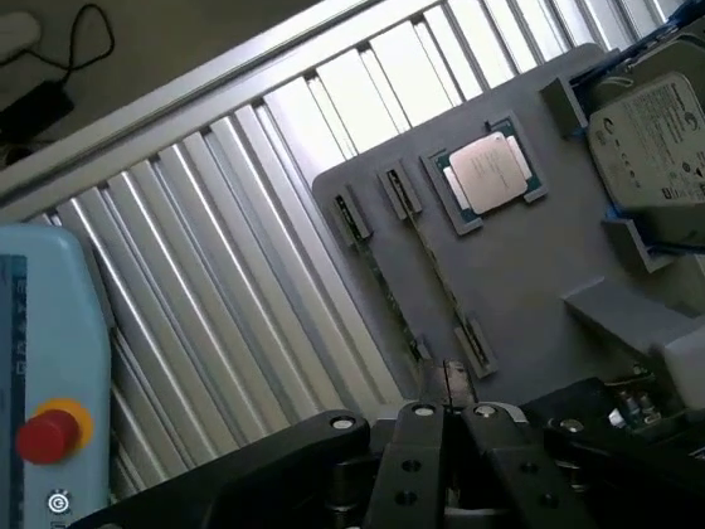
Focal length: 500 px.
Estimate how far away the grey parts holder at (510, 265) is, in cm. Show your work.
Physical size: about 17.8 cm
Edges: (366, 321), (608, 206)
Size in pixels = sqrt((608 - 366)^2 + (321 - 206)^2) = 268 px
Distance from the camera = focal length * physical size / size in pixels = 500 * 17.8 / 268 = 33.2 cm
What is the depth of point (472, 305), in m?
0.327
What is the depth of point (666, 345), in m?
0.192
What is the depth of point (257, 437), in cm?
34.4
